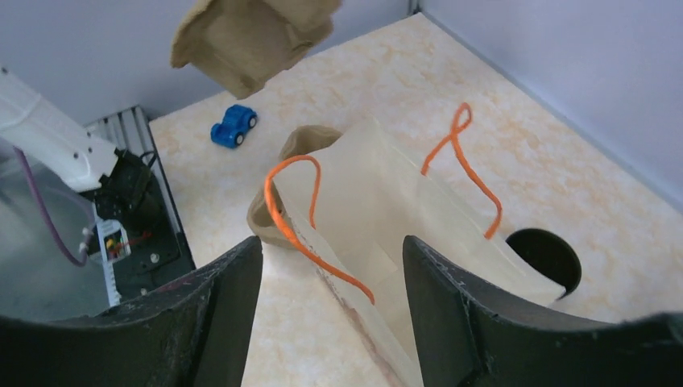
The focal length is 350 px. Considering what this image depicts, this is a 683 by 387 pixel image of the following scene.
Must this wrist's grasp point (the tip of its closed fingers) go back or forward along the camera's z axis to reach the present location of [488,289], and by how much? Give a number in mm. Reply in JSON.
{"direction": "back", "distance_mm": 56}

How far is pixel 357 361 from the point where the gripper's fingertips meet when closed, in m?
0.374

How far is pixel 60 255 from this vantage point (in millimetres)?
576

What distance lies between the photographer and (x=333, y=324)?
0.491 meters

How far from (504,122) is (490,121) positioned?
0.025 meters

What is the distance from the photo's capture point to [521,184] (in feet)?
1.943

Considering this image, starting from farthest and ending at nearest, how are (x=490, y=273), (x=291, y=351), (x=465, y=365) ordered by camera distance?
(x=291, y=351) > (x=490, y=273) > (x=465, y=365)

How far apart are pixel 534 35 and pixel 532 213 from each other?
364 mm

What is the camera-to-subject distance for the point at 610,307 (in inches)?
18.75

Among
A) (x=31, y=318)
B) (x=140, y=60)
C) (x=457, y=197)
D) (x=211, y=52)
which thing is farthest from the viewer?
(x=140, y=60)

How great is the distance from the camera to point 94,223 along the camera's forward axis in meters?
0.608

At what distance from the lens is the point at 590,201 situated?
1.857 feet

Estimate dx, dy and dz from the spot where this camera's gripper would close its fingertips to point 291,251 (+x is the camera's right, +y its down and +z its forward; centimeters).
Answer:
(-7.7, 6.8, 40.7)

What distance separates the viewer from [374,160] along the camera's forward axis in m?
0.355

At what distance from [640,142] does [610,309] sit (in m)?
0.300

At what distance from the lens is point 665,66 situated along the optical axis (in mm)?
507

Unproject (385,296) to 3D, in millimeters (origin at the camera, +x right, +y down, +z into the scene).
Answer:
(63, 146, 506)

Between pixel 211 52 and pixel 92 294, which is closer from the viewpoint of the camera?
pixel 211 52

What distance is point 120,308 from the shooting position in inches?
2.99

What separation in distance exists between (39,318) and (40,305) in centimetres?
2.1

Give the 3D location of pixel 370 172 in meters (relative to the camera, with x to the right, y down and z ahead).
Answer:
(0.030, -0.025, 0.366)

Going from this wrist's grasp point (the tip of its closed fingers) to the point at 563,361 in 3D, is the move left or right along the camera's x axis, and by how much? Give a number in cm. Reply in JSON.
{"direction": "right", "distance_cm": 3.5}

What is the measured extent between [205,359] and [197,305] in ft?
0.051

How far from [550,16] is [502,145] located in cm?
24.8

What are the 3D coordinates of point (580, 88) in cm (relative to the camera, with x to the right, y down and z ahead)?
(43.9, -19.8, 63.4)

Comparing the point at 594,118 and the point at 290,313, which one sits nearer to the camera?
the point at 290,313

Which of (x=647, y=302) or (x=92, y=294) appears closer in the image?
(x=647, y=302)
